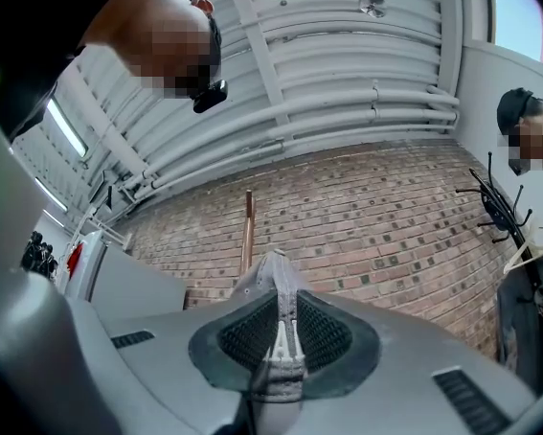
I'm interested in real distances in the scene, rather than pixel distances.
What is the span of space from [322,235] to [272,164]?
86.4cm

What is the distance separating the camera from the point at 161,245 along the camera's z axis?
1.180 metres

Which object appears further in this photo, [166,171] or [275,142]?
[166,171]

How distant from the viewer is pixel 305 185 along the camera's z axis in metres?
1.007

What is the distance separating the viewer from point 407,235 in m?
0.566

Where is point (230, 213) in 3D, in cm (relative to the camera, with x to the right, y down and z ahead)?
(-31.5, -3.3, 109.1)

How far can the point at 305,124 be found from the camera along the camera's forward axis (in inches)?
39.41

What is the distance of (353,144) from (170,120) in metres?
1.913

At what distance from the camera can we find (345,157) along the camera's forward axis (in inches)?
41.70

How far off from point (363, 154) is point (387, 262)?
2.998 feet

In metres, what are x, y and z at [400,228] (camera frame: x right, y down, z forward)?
(0.691, 0.060, 0.600)

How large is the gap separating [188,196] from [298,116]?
1400 mm

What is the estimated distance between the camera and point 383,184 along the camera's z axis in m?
0.791

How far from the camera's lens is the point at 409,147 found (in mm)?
905

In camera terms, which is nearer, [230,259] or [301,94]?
[230,259]

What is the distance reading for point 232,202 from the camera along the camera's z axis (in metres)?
1.159
